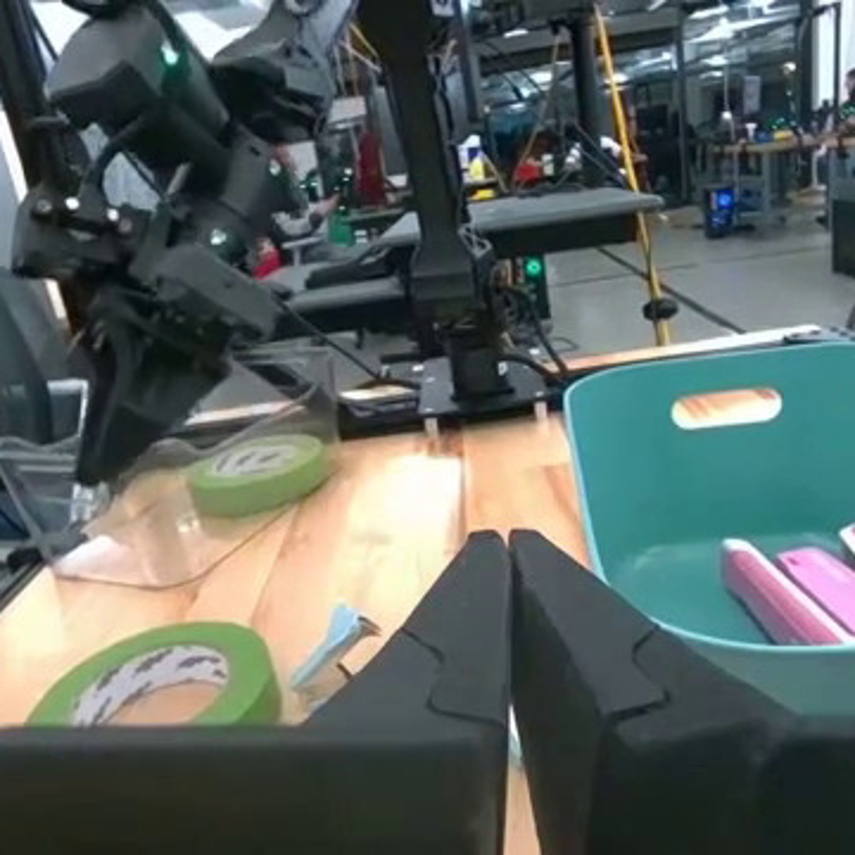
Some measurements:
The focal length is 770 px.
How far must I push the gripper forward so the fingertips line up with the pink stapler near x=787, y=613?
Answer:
20.2 centimetres.
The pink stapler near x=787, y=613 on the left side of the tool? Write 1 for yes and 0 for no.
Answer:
0
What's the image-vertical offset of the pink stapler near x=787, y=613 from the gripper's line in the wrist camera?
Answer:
Down by 14.4 centimetres.
